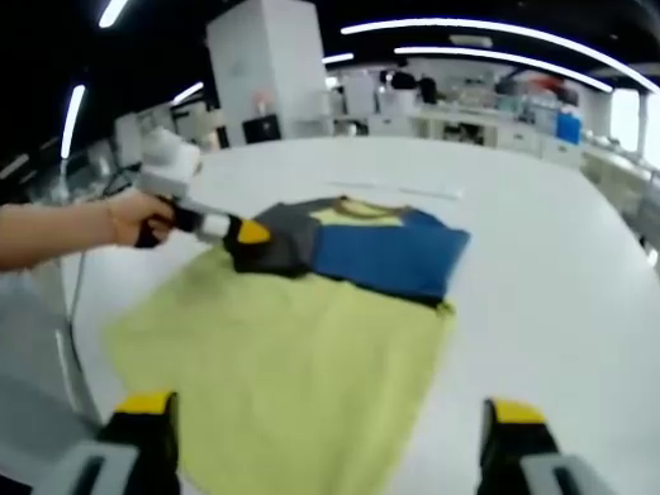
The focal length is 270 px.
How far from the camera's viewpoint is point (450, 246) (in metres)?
0.304

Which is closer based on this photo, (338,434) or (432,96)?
(338,434)

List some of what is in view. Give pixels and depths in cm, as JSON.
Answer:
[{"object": "mat", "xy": [278, 365], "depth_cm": 20.2}, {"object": "shirt", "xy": [379, 248], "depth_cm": 32.3}]

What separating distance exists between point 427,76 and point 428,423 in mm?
6573

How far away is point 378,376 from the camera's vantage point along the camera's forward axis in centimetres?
18.0

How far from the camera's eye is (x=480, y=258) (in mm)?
289

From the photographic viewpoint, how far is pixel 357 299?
0.257 m

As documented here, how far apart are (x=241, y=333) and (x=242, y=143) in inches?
127.74

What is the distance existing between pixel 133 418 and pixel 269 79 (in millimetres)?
3079

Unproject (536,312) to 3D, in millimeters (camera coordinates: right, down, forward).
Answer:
(210, 59, 204)

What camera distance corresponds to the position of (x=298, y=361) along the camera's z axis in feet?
0.666

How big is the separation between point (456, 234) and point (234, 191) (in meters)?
0.535

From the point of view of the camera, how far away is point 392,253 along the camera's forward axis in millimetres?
310

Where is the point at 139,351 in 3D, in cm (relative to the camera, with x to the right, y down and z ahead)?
(-21.3, 11.0, 22.4)

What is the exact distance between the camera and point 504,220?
0.361 m

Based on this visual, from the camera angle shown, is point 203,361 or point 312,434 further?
point 203,361

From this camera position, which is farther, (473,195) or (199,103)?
(199,103)

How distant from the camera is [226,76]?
8.464 feet
